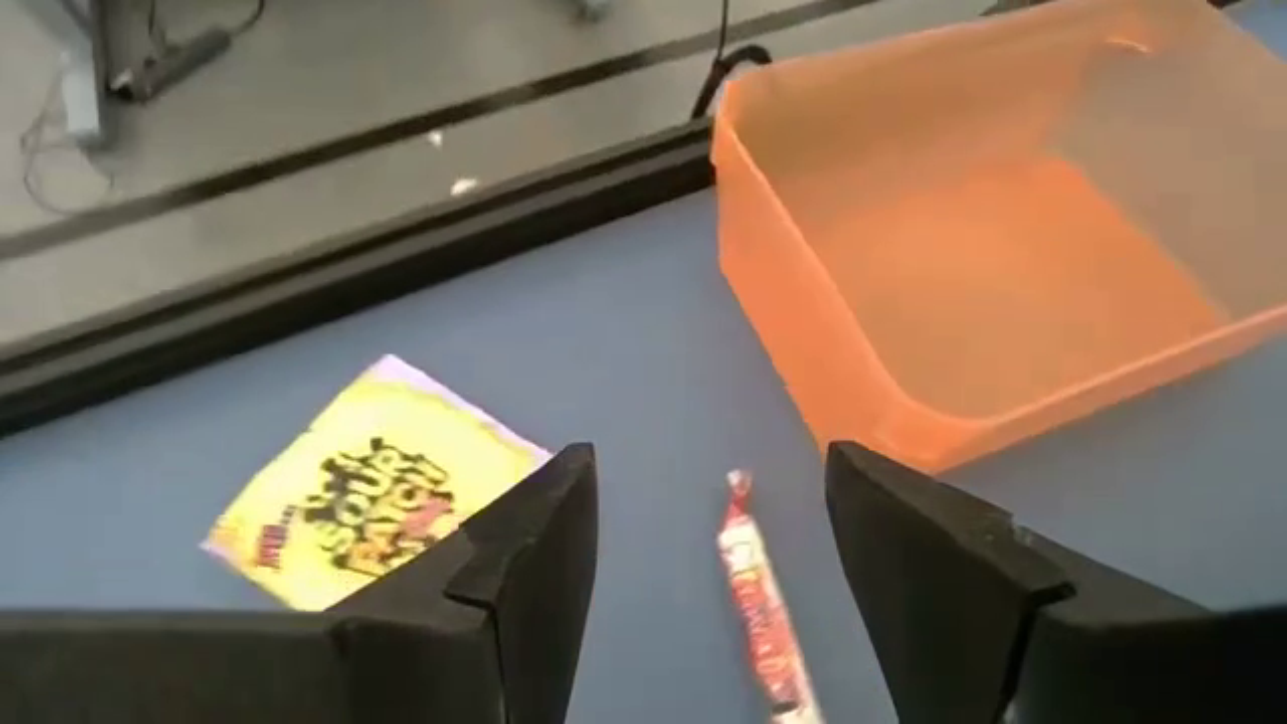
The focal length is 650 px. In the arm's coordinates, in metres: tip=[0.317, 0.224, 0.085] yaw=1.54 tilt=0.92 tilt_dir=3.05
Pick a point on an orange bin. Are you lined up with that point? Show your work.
Orange bin: pixel (1002, 177)
Where the gripper would land if it went straight down: (663, 602)
Offset right in the image ≈ 0.138 m
Offset up in the image ≈ 0.162 m
Image right, in the arm's axes = (cos(yaw), sin(yaw)) = (cos(1.54), sin(1.54)) = (0.031, 1.000)
Image up, in the arm's axes = (-sin(yaw), cos(yaw)) = (-1.000, 0.031)
Move = offset right × image right + offset up × image up = 0.138 × (0.031, 1.000) + 0.162 × (-1.000, 0.031) = (-0.158, 0.143) m
Target = tip + move = (0.317, 0.224) + (-0.158, 0.143) = (0.159, 0.367) m
Distance to move = √((-0.158)² + 0.143²) = 0.213 m
Lined up (within 0.02 m)? 0.213 ≥ 0.02, so no
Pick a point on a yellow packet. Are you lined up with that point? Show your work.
Yellow packet: pixel (405, 459)
Where the gripper would land if it went straight down: (663, 602)
Offset right in the image ≈ -0.075 m
Offset up in the image ≈ 0.036 m
Image right, in the arm's axes = (cos(yaw), sin(yaw)) = (cos(1.54), sin(1.54)) = (0.031, 1.000)
Image up, in the arm's axes = (-sin(yaw), cos(yaw)) = (-1.000, 0.031)
Move = offset right × image right + offset up × image up = -0.075 × (0.031, 1.000) + 0.036 × (-1.000, 0.031) = (-0.038, -0.074) m
Target = tip + move = (0.317, 0.224) + (-0.038, -0.074) = (0.279, 0.150) m
Distance to move = √((-0.038)² + (-0.074)²) = 0.083 m
Lined up (within 0.02 m)? 0.083 ≥ 0.02, so no
